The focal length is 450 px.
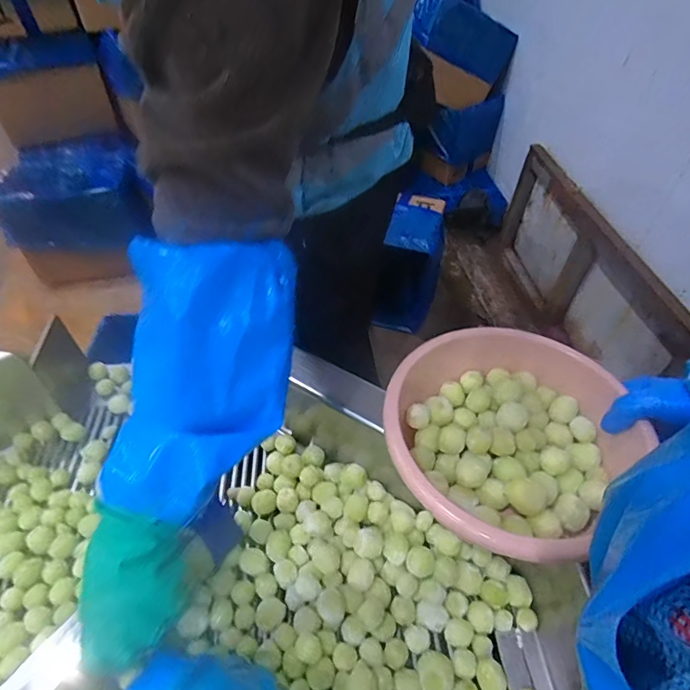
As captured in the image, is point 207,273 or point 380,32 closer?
point 207,273

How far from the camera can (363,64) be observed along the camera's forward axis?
496 mm

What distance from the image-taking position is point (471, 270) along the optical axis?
6.593 ft

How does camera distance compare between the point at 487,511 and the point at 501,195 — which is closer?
the point at 487,511

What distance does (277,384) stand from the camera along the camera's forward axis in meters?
0.411

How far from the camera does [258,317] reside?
0.381 metres

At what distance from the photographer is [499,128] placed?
6.665 ft

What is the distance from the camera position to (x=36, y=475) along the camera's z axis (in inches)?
24.85

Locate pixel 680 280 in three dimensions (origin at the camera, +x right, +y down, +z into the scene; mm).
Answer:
(878, -169, 1179)

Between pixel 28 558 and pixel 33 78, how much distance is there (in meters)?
1.795

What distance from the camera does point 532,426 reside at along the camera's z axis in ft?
1.604

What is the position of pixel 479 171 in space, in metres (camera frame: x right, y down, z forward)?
(0.641, -0.822, 2.140)

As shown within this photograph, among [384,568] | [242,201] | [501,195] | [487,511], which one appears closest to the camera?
[242,201]

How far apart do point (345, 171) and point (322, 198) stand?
0.168 feet

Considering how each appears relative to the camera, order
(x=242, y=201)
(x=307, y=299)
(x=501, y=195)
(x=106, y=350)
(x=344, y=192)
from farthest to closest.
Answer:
(x=501, y=195), (x=307, y=299), (x=106, y=350), (x=344, y=192), (x=242, y=201)

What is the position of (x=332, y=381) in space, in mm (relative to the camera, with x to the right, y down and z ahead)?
(-15, 46, 572)

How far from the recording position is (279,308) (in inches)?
15.12

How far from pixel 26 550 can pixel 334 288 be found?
1.457m

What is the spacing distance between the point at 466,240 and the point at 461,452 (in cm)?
187.8

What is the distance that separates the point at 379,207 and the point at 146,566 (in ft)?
5.339

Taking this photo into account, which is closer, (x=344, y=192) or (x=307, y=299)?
(x=344, y=192)

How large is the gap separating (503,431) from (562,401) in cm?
7.6

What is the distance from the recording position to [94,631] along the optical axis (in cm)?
41.1
